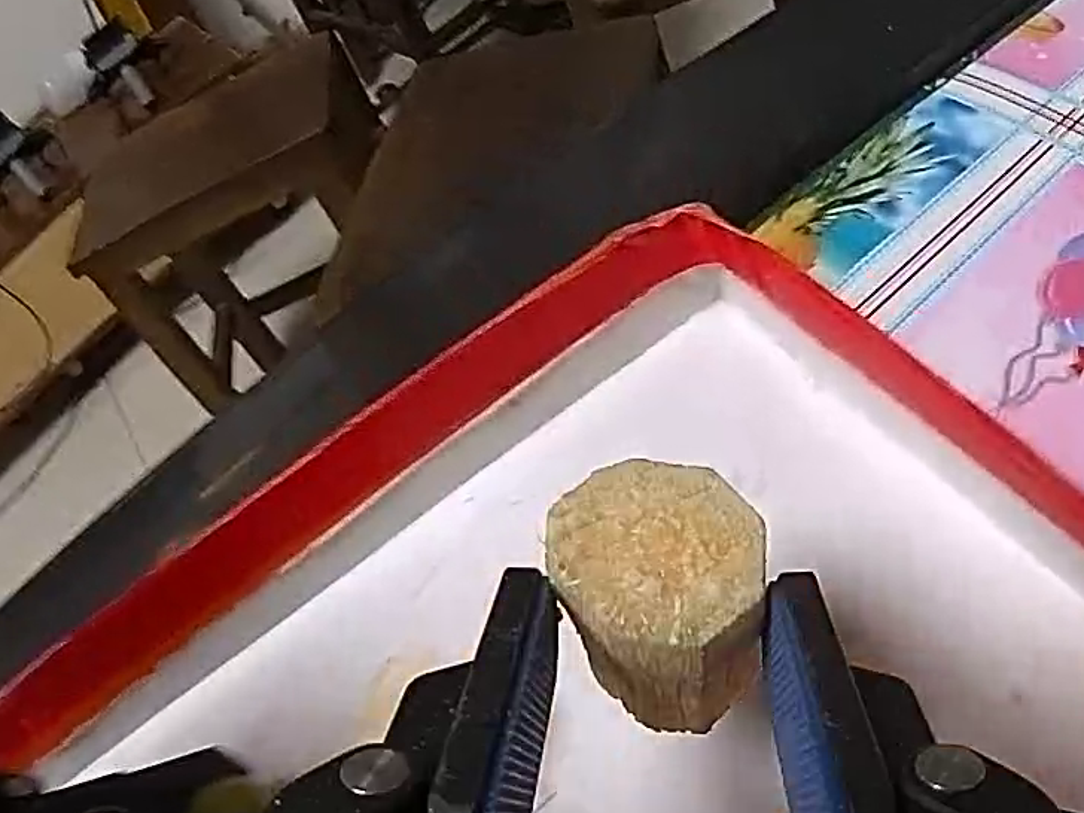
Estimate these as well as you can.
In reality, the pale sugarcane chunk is 27 millimetres wide.
